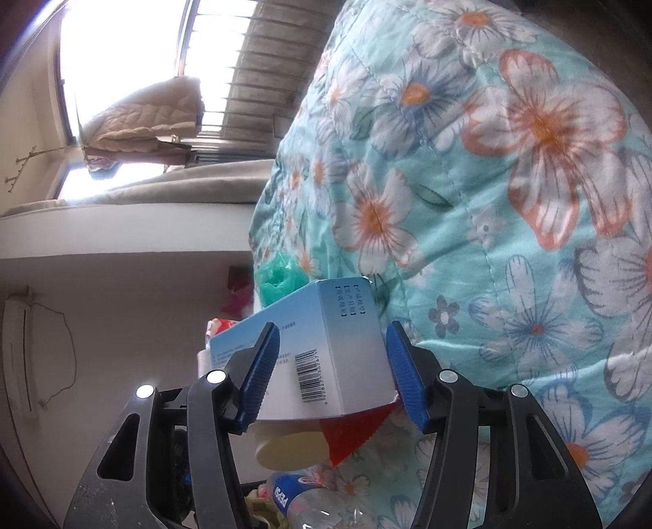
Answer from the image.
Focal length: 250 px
Q: Quick one: depth of the blue carton at (326, 346) in centimetres?
A: 11.3
Q: Quick one: depth of the surface at (305, 390) in centimetres?
A: 11.6
Q: Quick one: depth of the surface at (243, 303) in centimetres?
A: 122.7
